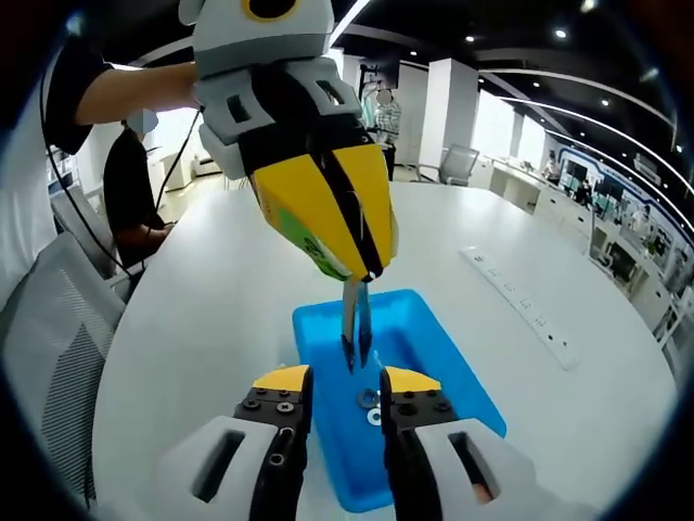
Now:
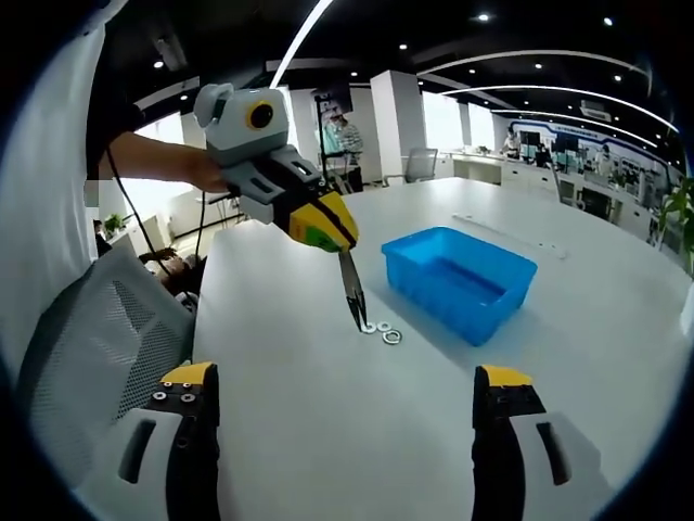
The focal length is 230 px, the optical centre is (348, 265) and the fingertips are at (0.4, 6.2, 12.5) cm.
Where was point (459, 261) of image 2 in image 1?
[419, 349]
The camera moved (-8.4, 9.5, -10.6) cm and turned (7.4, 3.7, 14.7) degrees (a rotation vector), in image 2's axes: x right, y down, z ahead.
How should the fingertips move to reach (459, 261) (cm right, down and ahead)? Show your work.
Match in image 1: (419, 349)
Lens distortion: small
Corrected for the turn = (419, 349) rotated by (-7.4, -3.7, -14.7) degrees = (430, 362)
Shift in y = 362 - 261 = 101 px
Pixels from centre = 362 - 265 = 97 px
Depth = (focal length × move down - pixels from centre × move ahead) / shift = (230 × 9.5 - 97 × (-10.6)) / 101 = (2185 - (-1028.2)) / 101 = 3213.2 / 101 = 31.8 cm
Right of the camera ≈ 16.7 cm
Down from the camera ≈ -0.7 cm
Offset = (right, down, depth) - fingertips = (16.7, -0.7, 31.8) - (0.4, 6.2, 12.5) = (16.3, -6.9, 19.3) cm
Would closing now pinch that exact spot? no
